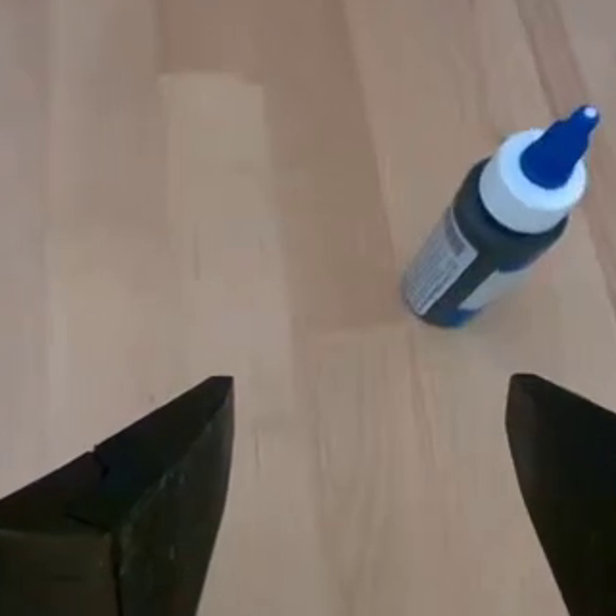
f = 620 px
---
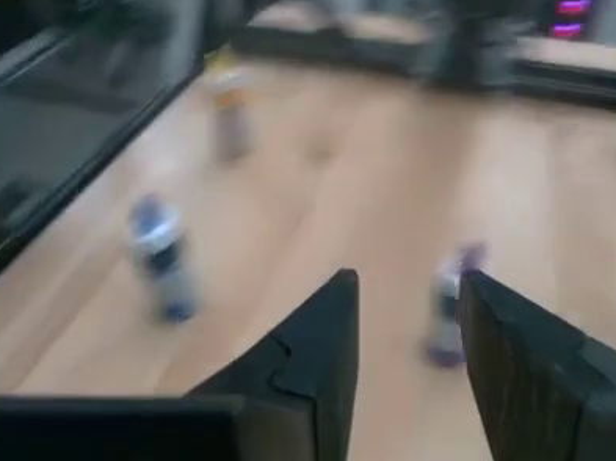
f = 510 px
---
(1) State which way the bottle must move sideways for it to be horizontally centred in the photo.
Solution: right
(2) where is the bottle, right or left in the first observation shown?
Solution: right
